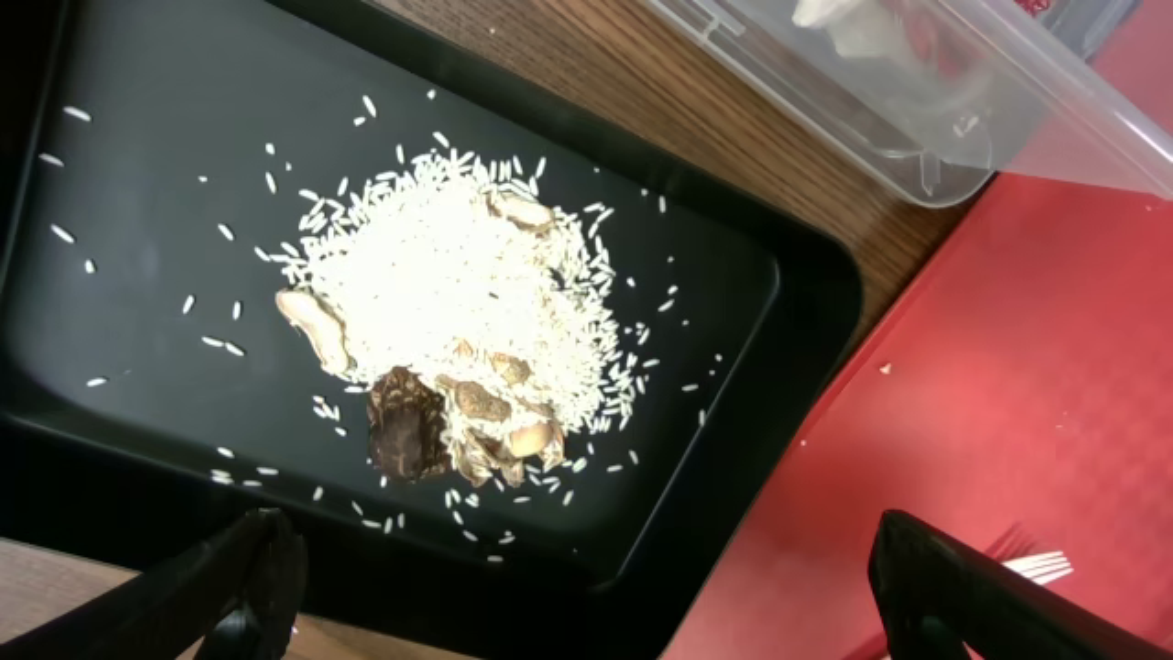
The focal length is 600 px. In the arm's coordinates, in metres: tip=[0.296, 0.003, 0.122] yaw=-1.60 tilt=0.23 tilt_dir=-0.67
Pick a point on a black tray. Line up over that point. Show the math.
Black tray: pixel (206, 79)
Where the gripper would land: (537, 333)
Gap right in the image ≈ -0.101 m
Gap up in the image ≈ 0.083 m
Image right, in the arm's axes = (cos(yaw), sin(yaw)) = (cos(-1.60), sin(-1.60)) = (-0.029, -1.000)
Image up, in the arm's axes = (-sin(yaw), cos(yaw)) = (1.000, -0.029)
Move = gap right × image right + gap up × image up = -0.101 × (-0.029, -1.000) + 0.083 × (1.000, -0.029) = (0.086, 0.099) m
Goal = tip + move = (0.296, 0.003) + (0.086, 0.099) = (0.382, 0.102) m
Length of the move = √(0.086² + 0.099²) = 0.131 m
Lined up before the move (within 0.02 m)? 0.131 ≥ 0.02, so no
